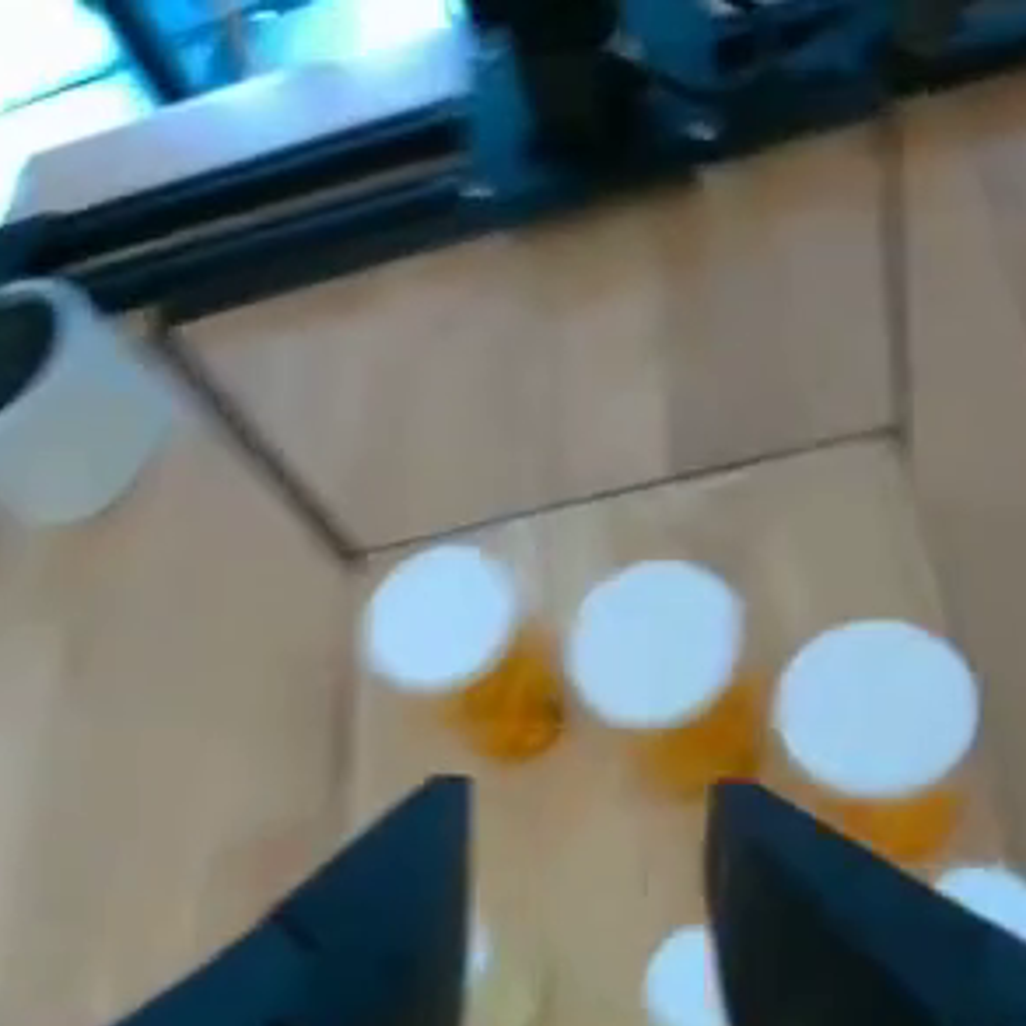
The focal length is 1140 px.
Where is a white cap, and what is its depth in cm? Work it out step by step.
Location: (880, 684)
Edges: (775, 709), (978, 709)
Span in the image = 978 − 775 = 203 px
Actual span ≈ 4.7 cm
Distance from the camera = focal length × actual span ÷ span in the image = 1140 × 4.7 ÷ 203 = 26.4 cm
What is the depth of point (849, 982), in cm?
7.5
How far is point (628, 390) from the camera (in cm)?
48.0
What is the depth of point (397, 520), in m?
0.49
